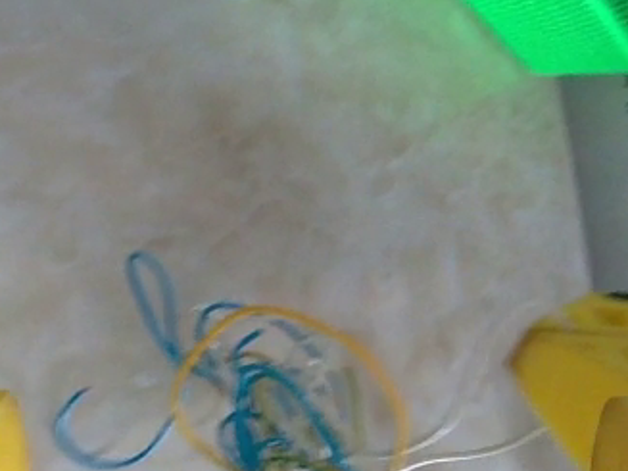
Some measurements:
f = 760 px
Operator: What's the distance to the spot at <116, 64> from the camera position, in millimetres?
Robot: 272 millimetres, roughly.
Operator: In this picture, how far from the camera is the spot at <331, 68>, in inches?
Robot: 15.0 inches, roughly.
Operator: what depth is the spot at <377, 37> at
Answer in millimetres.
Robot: 422 millimetres.
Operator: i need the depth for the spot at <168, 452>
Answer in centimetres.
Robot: That's 27.4 centimetres.
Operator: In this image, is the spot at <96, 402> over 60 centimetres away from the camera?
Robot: Nope.
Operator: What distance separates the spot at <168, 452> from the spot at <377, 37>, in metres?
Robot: I'd say 0.255 metres.
